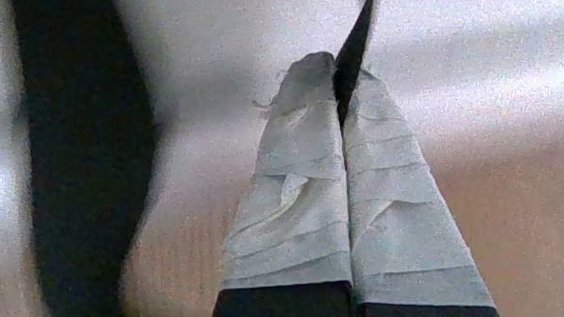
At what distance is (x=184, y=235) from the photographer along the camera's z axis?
24.2cm

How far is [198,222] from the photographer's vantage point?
240 mm

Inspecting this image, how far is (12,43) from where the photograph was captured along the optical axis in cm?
18.6

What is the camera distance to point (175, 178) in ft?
0.749

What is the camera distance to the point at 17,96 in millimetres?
195

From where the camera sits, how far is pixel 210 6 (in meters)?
0.194

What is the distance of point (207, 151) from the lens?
226 millimetres

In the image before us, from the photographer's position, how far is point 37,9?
0.181 m

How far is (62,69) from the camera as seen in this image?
0.632 feet
